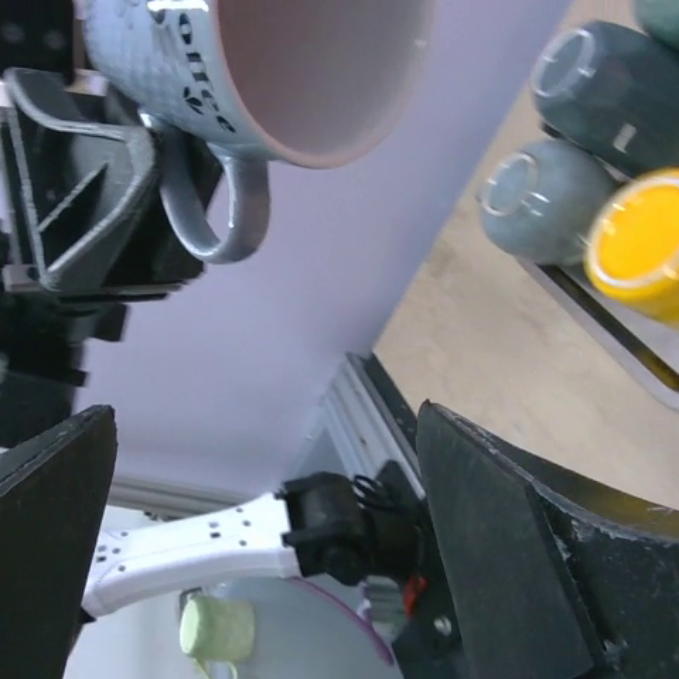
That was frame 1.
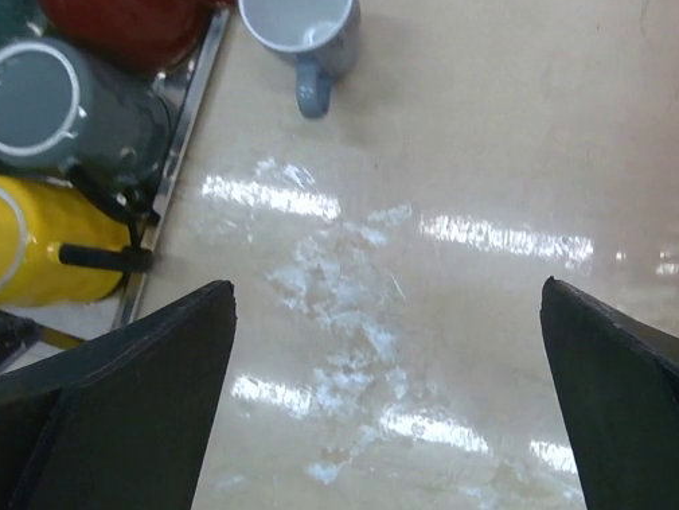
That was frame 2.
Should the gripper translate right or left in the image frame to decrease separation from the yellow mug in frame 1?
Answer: Right
